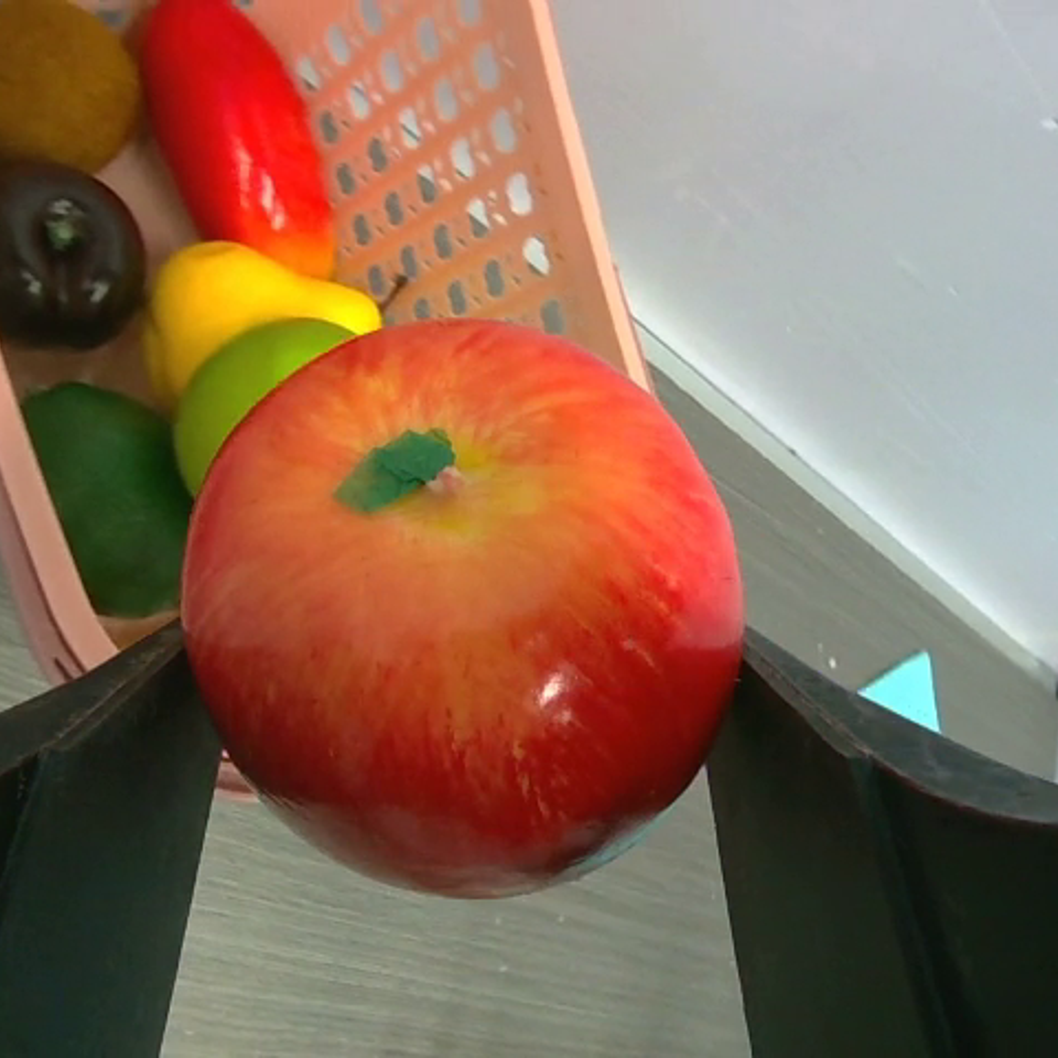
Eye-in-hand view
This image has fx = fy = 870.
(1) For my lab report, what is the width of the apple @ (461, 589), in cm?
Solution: 7 centimeters
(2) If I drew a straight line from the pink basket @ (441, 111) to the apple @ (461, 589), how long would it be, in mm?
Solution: 269 millimeters
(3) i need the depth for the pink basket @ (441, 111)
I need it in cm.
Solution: 31 centimeters
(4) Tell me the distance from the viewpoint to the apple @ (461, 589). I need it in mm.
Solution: 98 millimeters
